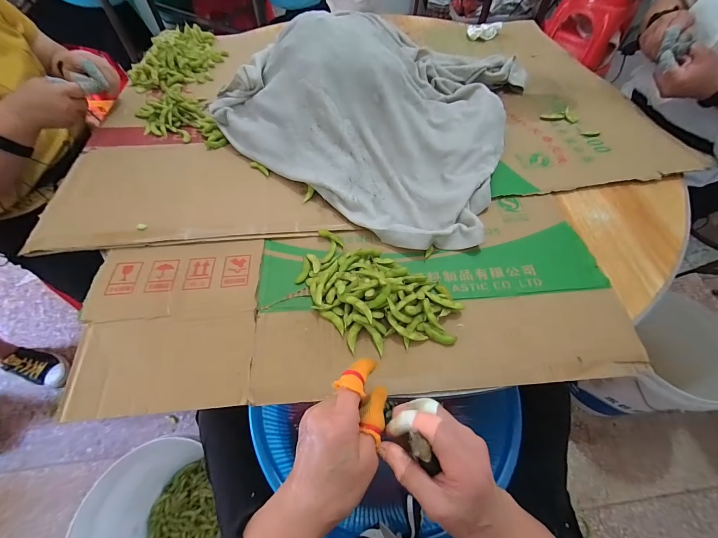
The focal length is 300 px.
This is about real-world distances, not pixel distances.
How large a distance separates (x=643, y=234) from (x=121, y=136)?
97.7 centimetres

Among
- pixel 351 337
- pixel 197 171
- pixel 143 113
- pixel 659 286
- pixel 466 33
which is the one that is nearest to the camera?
pixel 351 337

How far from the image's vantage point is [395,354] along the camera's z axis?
379mm

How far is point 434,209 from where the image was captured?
49.7cm

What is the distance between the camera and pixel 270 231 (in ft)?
1.58

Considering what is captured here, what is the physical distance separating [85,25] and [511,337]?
252.3 cm

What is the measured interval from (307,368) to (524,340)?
28.0 cm

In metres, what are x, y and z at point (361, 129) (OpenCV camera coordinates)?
(0.005, -0.246, 0.533)

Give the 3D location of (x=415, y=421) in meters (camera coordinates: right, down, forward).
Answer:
(0.048, 0.129, 0.256)

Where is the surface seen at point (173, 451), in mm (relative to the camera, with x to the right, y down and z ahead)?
(-533, 526, 872)

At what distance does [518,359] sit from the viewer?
1.270 ft

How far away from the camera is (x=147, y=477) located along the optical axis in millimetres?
787

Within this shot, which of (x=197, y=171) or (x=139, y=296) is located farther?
(x=197, y=171)

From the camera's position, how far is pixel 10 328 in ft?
4.11

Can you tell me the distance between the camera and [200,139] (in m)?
0.60

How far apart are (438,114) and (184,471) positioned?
3.735 feet

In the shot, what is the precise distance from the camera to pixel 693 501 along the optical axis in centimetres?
90.4

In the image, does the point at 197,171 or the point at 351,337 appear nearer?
the point at 351,337

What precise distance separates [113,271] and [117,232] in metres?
0.07

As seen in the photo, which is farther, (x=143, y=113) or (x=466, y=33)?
(x=466, y=33)

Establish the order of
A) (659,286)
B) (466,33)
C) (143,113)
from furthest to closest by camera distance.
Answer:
(466,33) → (143,113) → (659,286)

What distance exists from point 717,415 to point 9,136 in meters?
1.98

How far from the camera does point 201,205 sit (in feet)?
1.65
